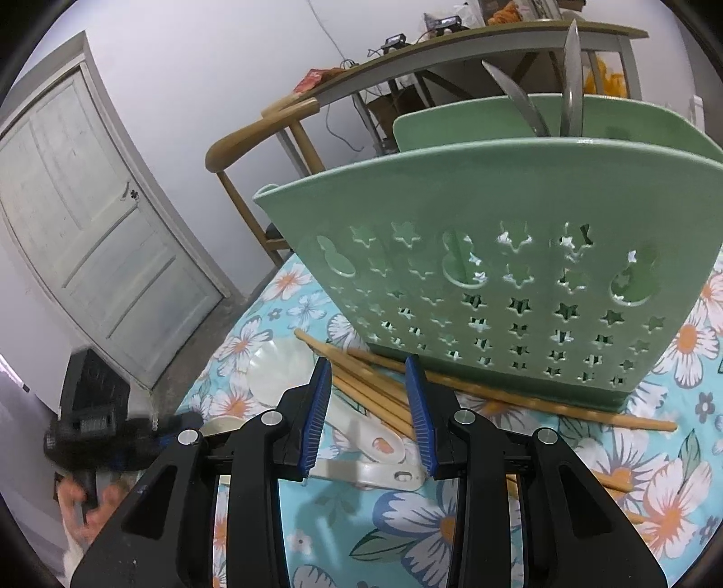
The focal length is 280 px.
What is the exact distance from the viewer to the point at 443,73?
1.133 metres

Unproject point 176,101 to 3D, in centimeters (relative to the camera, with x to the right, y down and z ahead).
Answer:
(-100.1, -101.3, 89.6)

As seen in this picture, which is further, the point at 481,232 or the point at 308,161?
the point at 308,161

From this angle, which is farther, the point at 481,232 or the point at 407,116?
the point at 407,116

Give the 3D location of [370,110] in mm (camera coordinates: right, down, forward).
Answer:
(3, -1045, 1304)

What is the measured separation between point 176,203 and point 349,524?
1474mm

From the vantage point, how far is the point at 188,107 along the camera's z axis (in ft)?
3.161

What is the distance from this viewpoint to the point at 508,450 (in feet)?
0.216

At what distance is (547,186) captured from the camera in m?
0.051

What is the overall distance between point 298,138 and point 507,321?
0.517 metres

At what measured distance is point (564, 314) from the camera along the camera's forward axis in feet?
0.259

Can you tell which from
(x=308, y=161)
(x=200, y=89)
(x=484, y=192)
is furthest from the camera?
(x=200, y=89)

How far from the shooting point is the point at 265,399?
0.690 ft

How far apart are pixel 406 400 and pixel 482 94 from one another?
1615mm

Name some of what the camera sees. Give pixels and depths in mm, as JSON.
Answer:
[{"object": "holder", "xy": [497, 281], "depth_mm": 85}, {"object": "chopsticks", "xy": [375, 389], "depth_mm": 175}]

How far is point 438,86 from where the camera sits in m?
1.282

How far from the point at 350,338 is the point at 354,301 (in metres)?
0.079

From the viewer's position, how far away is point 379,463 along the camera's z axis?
137 mm
